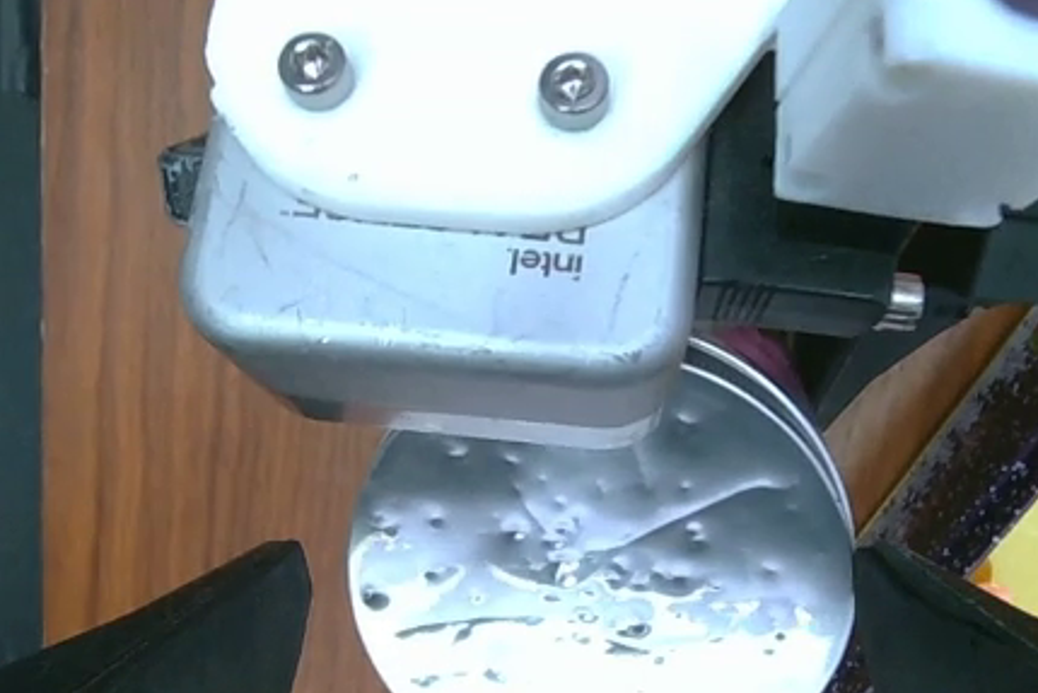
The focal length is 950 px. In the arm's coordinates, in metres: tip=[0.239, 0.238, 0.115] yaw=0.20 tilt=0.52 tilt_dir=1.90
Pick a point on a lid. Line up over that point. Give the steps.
Lid: pixel (602, 626)
Spot straight below the gripper: (578, 544)
Offset right in the picture ≈ 0.004 m
Offset up in the picture ≈ -0.015 m
Picture right, in the arm's axes = (cos(yaw), sin(yaw)) = (cos(0.20), sin(0.20)) = (0.980, 0.199)
Picture up, in the arm's axes = (-sin(yaw), cos(yaw)) = (-0.199, 0.980)
Move = offset right * picture right + offset up * picture up = 0.004 * (0.980, 0.199) + (-0.015) * (-0.199, 0.980) = (0.007, -0.014) m
New position = tip + move = (0.239, 0.238) + (0.007, -0.014) = (0.246, 0.224) m
Length of the move = sqrt(0.007^2 + (-0.014)^2) = 0.016 m
Lined up before the move (within 0.02 m)? 0.016 < 0.02, so yes
